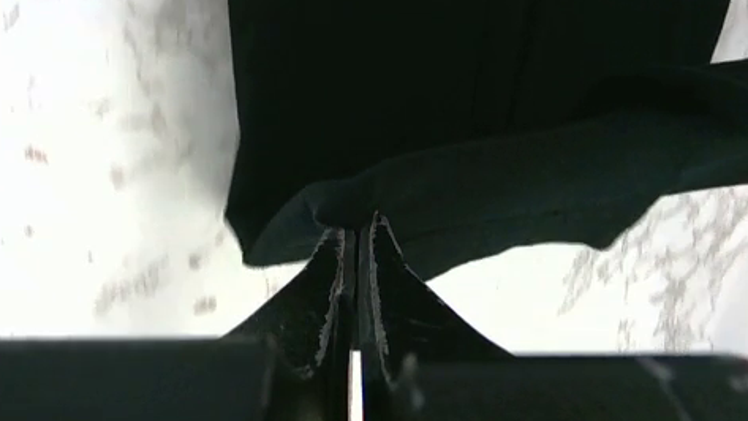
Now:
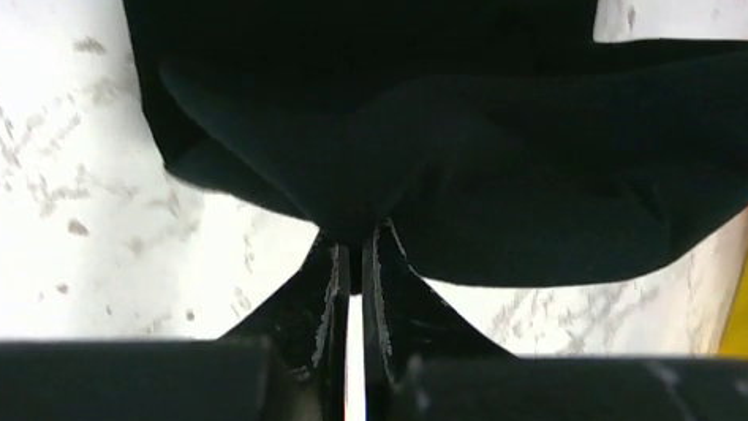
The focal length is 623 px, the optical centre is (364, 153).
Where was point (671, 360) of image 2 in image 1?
on the gripper
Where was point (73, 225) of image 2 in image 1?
[30, 151]
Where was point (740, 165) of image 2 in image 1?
moved
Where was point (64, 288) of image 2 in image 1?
[29, 230]
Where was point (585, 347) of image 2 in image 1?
[687, 292]
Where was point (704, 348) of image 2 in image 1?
out of view
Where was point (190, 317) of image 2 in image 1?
[194, 263]
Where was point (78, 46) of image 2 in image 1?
out of view
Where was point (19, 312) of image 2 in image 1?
out of view
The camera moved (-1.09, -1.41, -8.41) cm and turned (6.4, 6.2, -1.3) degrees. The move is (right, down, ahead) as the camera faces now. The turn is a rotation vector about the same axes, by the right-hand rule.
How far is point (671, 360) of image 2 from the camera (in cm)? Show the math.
In image 1: it moves with the camera, so can't triangulate
Depth ≈ 3.4 cm
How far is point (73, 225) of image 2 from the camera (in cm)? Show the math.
In image 1: (30, 151)
Lens distortion: small
With the camera's turn undone = (30, 151) rotated by (-6.4, -6.2, 1.3) degrees = (-65, 214)
Shift in x = -65 − 73 = -138 px
Pixels from centre = -65 − 364 = -429 px
Depth = (focal length × move right − pixels from centre × move ahead) ÷ shift = (623 × (-1.09) − (-429) × (-8.41)) ÷ (-138) = (-679.07 − 3607.89) ÷ (-138) = -4286.96 ÷ (-138) = 31.1 cm
